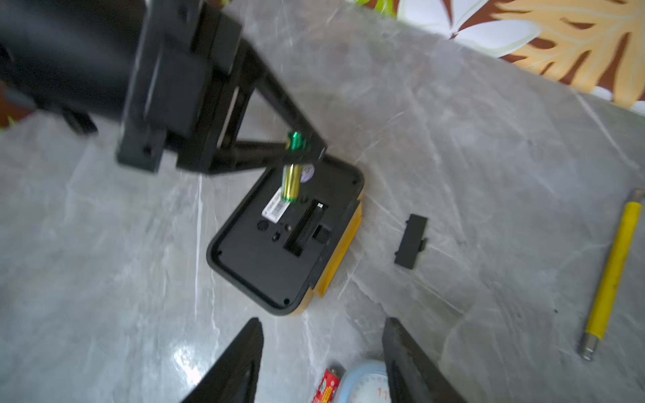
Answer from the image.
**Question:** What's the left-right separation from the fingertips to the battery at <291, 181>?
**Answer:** 0.9 inches left

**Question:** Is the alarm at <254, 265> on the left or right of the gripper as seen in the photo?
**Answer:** left

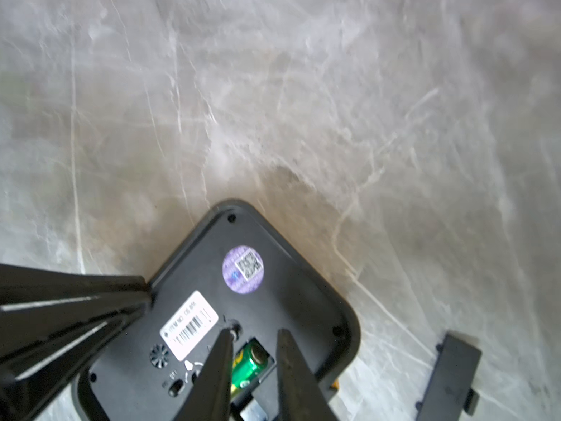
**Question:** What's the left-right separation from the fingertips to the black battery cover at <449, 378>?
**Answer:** 4.5 inches right

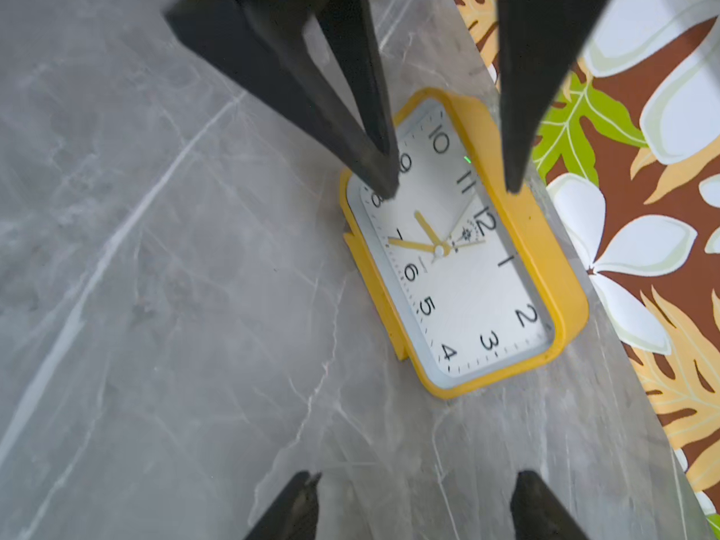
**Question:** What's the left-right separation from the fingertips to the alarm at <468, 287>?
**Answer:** 1.0 inches right

